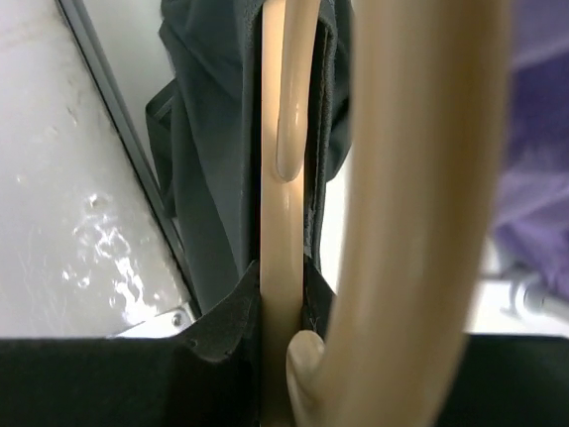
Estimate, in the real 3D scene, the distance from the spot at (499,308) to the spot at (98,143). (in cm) ~43.9 cm.
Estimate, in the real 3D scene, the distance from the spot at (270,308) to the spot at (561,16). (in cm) ~15.2 cm.
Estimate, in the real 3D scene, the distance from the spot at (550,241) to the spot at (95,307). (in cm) ~46.2 cm.
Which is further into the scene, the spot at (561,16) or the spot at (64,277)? The spot at (64,277).
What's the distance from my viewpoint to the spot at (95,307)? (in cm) ~36.8 cm.
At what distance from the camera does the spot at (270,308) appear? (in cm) ~10.4 cm.
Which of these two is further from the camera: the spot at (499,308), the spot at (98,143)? The spot at (499,308).
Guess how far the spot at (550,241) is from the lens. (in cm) ~40.3 cm.
